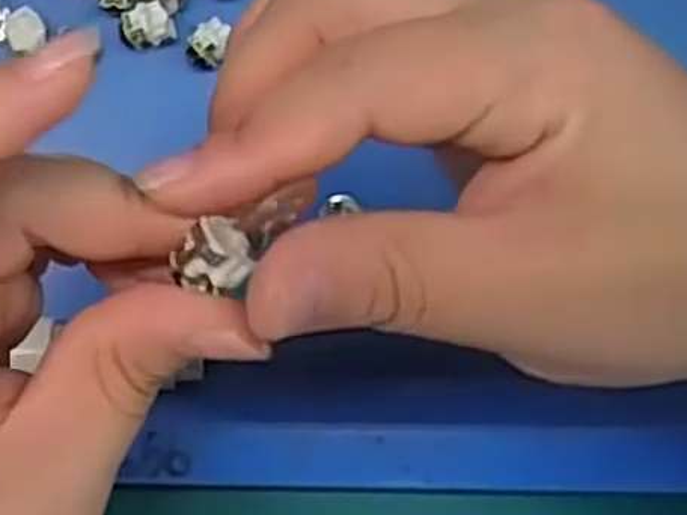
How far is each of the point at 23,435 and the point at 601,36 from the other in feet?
0.399

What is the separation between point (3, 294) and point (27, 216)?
0.71 inches

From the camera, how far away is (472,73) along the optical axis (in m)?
0.178

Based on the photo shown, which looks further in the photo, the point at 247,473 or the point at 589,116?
the point at 247,473

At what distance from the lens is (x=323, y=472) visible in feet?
0.954

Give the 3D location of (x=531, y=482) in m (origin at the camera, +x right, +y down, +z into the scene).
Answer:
(0.046, 0.058, 0.291)

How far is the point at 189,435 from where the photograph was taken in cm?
28.2

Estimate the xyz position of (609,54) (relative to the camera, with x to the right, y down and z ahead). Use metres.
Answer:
(0.043, -0.035, 0.186)

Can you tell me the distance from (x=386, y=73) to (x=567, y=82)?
0.030 meters

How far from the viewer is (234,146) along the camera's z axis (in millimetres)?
179

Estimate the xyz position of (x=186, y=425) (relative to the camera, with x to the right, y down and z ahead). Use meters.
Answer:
(-0.044, 0.046, 0.283)

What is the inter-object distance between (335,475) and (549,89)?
14.5 centimetres

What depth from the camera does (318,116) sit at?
0.178 metres

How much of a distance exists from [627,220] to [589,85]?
0.025 m

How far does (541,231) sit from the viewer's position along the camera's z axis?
190 millimetres

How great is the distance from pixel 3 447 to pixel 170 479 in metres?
0.110

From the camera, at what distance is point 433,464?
0.293 meters

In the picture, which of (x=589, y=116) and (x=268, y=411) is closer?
(x=589, y=116)

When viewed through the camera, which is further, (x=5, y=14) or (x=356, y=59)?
(x=5, y=14)

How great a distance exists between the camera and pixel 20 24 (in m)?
0.304

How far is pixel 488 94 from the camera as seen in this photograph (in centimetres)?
18.0
